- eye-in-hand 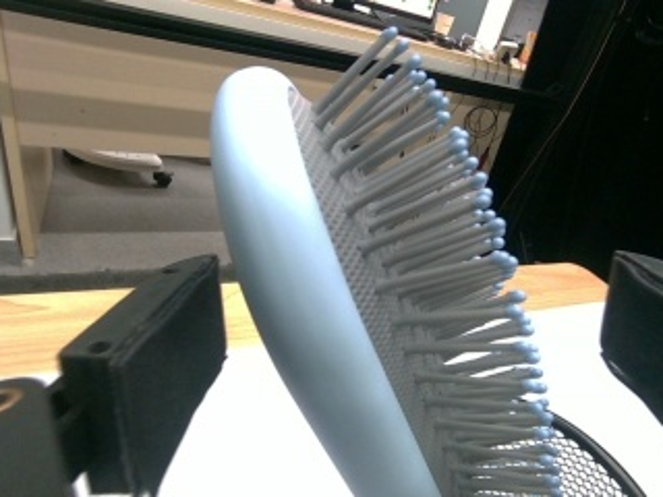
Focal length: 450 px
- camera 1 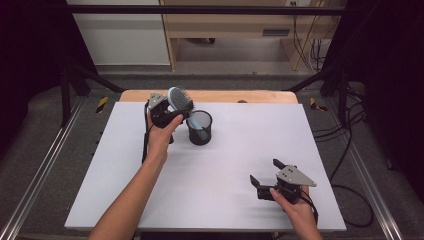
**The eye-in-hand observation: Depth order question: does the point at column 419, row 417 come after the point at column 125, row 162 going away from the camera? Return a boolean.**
False

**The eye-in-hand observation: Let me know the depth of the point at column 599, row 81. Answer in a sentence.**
Its depth is about 115 centimeters.

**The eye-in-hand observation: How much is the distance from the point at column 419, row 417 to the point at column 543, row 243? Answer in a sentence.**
The distance is about 151 centimeters.

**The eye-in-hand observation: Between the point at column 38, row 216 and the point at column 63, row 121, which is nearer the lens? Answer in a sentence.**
The point at column 63, row 121 is closer.

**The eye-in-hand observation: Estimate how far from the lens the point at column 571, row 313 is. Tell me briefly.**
Roughly 42 centimeters.

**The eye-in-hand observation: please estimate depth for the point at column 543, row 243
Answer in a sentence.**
The point at column 543, row 243 sits about 141 centimeters away.

